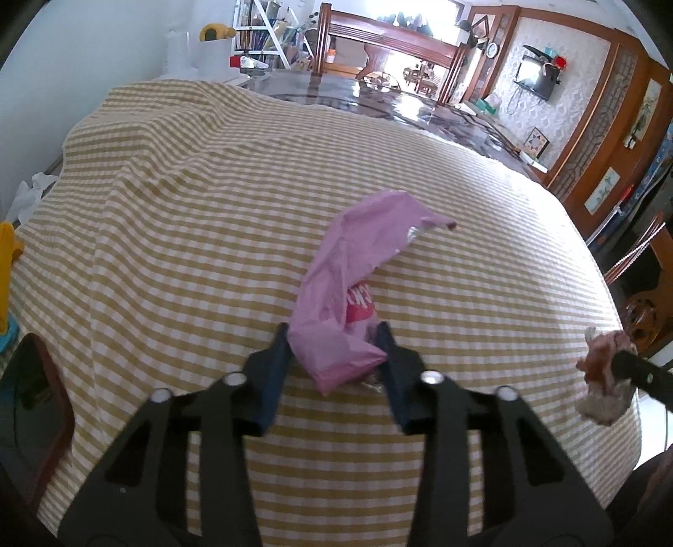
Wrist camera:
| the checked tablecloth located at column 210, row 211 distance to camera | 6.8 inches |
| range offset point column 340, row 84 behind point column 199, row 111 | 9.4 inches |
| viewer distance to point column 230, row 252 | 6.1 inches |
